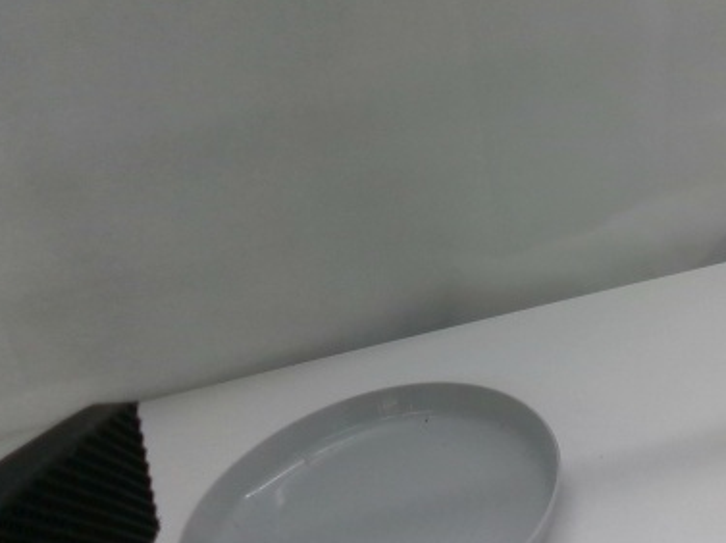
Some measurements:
Prompt: Does the grey bowl near (376, 478) lie on the left-hand or right-hand side of the gripper?
Response: Left

Prompt: you need to point at the grey bowl near (376, 478) - up or down in your camera picture?
Response: Down

